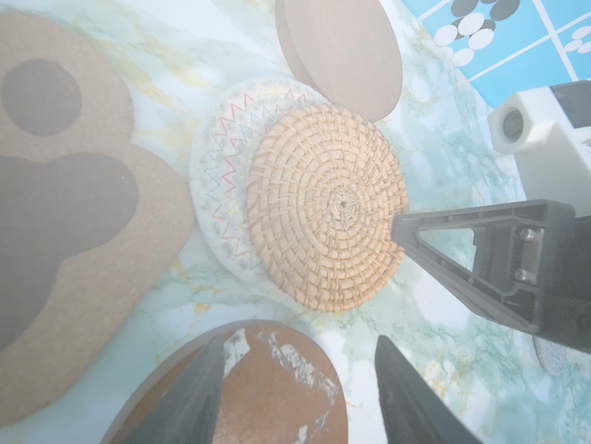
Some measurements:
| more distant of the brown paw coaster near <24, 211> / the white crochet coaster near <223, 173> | The white crochet coaster |
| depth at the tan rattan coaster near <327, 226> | 13.6 centimetres |
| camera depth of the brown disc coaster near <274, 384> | 11.3 centimetres |
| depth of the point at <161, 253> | 9.8 centimetres |
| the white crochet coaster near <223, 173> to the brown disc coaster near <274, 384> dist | 9.1 centimetres |
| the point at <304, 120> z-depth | 13.3 centimetres |
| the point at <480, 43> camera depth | 28.8 centimetres |
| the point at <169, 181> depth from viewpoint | 10.2 centimetres |
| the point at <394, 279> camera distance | 18.1 centimetres |
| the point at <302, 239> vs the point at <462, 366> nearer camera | The point at <302, 239> |
